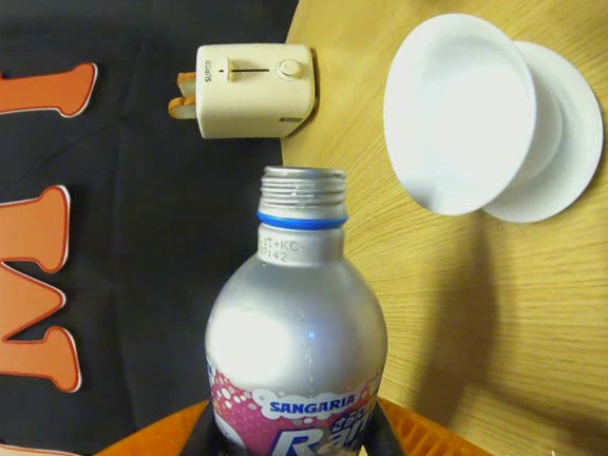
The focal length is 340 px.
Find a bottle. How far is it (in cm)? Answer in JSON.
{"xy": [295, 340], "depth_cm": 8.6}
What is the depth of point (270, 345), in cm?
8.6
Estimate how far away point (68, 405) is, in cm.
40.6
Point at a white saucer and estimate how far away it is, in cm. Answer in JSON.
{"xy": [520, 206], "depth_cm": 10.7}
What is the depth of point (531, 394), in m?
0.115
